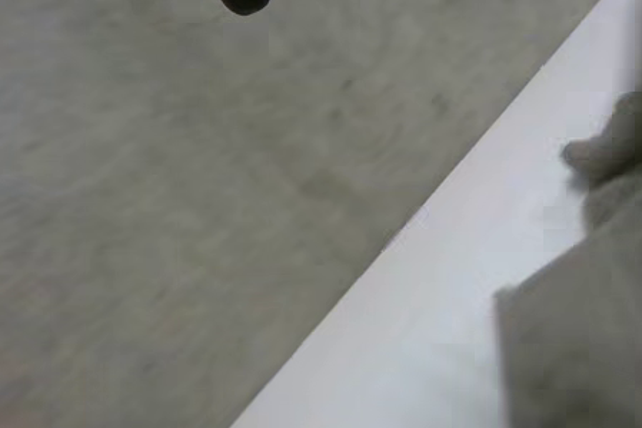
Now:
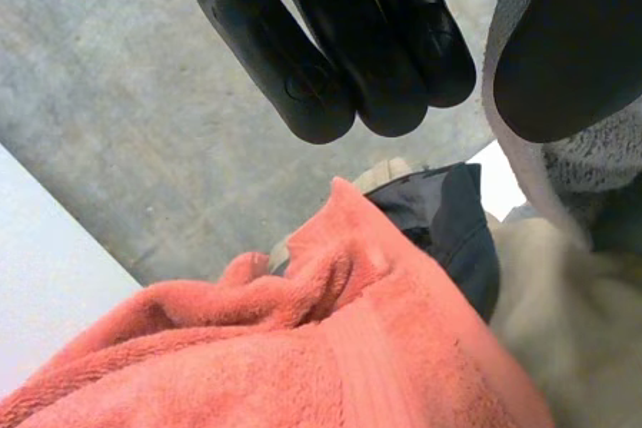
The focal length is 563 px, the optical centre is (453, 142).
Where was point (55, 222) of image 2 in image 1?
out of view
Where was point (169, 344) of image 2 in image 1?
out of view
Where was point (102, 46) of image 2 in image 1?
out of view
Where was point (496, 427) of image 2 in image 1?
out of view
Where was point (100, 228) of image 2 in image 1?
out of view
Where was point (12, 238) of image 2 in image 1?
out of view
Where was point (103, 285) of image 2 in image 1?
out of view
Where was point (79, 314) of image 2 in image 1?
out of view
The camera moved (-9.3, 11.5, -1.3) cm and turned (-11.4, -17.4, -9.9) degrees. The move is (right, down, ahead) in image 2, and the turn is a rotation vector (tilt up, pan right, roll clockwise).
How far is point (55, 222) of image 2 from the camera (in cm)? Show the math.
Match in image 1: out of view, so can't triangulate
Estimated depth: about 55.4 cm
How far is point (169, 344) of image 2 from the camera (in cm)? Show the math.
Match in image 1: out of view, so can't triangulate
Estimated depth: about 26.9 cm
